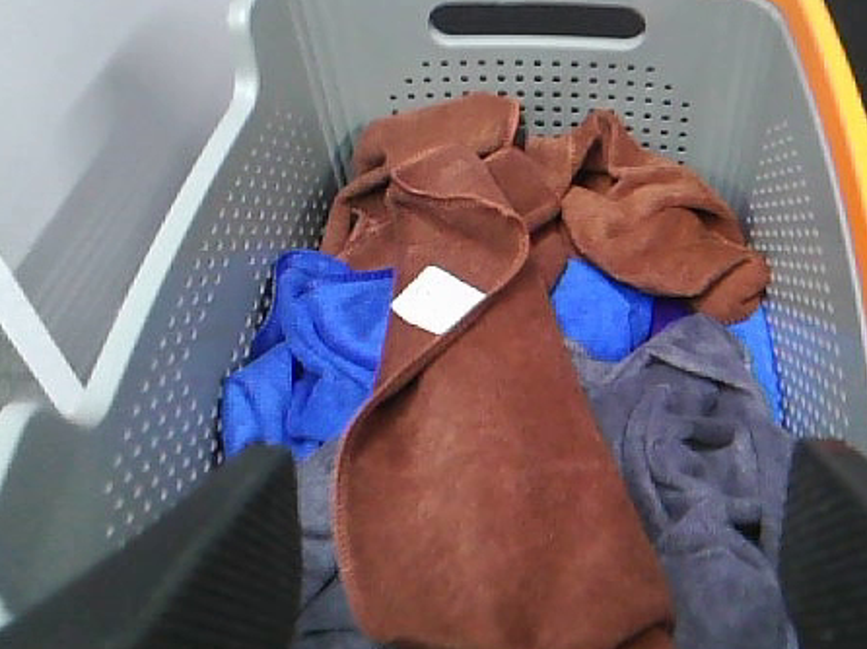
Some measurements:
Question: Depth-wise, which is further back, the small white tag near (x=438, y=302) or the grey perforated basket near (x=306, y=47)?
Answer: the grey perforated basket

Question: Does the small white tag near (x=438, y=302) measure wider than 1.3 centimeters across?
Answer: yes

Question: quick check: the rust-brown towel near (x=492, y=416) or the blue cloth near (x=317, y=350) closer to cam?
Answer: the rust-brown towel

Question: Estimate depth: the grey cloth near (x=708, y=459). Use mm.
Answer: 392 millimeters

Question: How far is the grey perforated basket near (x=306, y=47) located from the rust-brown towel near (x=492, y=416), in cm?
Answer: 23.0 centimeters

